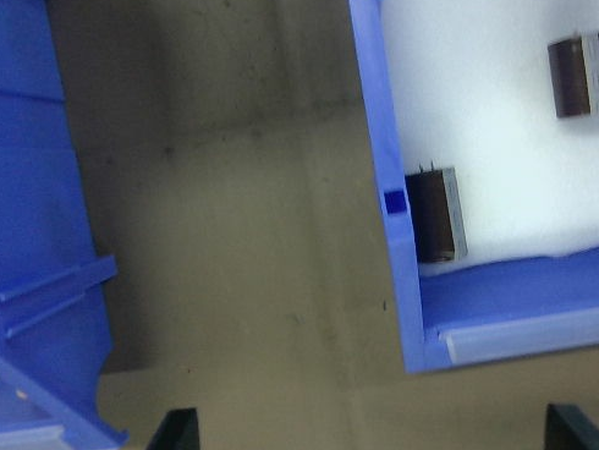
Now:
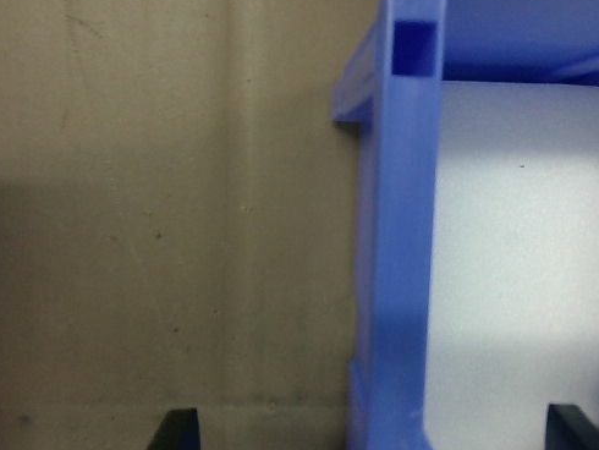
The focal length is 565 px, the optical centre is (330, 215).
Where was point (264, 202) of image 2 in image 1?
out of view
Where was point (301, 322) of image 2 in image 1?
[331, 43]
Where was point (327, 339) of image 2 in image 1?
[351, 51]
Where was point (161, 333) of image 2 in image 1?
[240, 70]
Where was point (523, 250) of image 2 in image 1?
out of view
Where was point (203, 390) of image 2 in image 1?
[275, 105]
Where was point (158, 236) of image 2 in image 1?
[225, 4]
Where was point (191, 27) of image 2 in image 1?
out of view
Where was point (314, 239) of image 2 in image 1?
out of view
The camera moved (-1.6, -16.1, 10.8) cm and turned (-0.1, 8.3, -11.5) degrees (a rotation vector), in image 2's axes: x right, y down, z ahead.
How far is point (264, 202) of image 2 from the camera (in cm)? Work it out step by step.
Same point in image 1: out of view, so can't triangulate
Depth ≈ 24.4 cm
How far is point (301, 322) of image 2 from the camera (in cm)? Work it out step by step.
Same point in image 1: (331, 43)
Lens distortion: small
Without the rotation = (331, 43) rotated by (0.1, -8.3, 11.5) degrees = (284, 36)
Disparity in y = 36 − 322 = -286 px
Pixels from centre = 36 − 215 = -179 px
Depth = (focal length × move down − pixels from centre × move ahead) / disparity = (565 × (-16.1) − (-179) × 10.8) / (-286) = (-9096.5 − (-1933.2)) / (-286) = -7163.3 / (-286) = 25.0 cm
